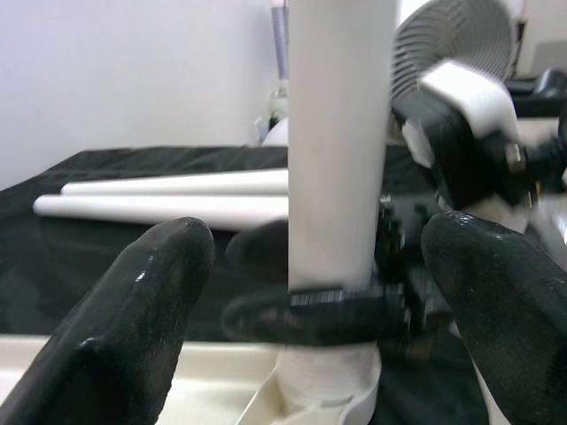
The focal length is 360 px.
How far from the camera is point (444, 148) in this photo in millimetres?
141

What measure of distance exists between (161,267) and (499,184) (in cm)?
13.2

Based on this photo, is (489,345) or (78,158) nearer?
(489,345)

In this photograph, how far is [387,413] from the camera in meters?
0.205

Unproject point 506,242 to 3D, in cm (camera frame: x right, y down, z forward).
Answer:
(4.5, 0.5, 7.4)

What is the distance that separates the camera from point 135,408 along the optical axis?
6.2 centimetres

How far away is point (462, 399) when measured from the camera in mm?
207

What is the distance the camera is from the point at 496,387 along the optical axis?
0.072 m

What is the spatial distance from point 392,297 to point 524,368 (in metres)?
0.076

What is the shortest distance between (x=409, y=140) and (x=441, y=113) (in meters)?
0.021

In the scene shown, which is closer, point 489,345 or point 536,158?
point 489,345

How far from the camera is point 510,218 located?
0.496 feet

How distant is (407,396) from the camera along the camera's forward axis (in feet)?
0.698

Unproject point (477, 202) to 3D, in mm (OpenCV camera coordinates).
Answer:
(81, -7, 152)

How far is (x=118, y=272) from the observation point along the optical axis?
0.066 m

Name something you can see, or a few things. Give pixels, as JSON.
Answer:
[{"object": "fan", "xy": [456, 40]}]

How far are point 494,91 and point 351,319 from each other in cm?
10.1

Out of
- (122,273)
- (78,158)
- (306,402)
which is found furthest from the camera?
(78,158)
